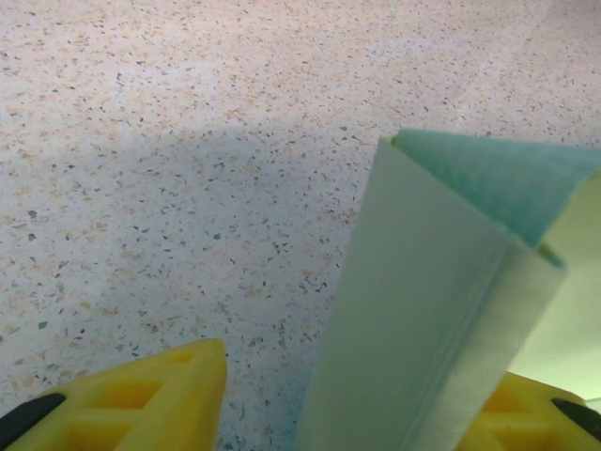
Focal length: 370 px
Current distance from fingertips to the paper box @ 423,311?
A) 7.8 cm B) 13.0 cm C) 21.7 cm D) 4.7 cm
D

